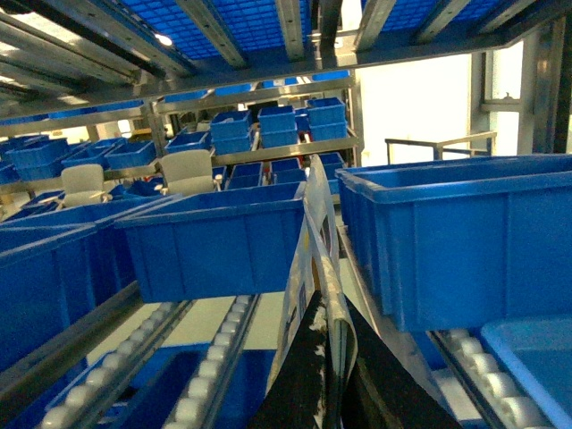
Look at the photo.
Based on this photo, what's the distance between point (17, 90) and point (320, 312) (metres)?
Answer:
1.20 m
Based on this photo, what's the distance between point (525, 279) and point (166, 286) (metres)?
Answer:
0.57 m
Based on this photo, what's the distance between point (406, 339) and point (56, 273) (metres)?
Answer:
0.53 m
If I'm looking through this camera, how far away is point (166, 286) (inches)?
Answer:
27 in
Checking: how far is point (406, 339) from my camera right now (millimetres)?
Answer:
408 mm
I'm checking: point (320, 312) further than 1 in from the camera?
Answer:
yes
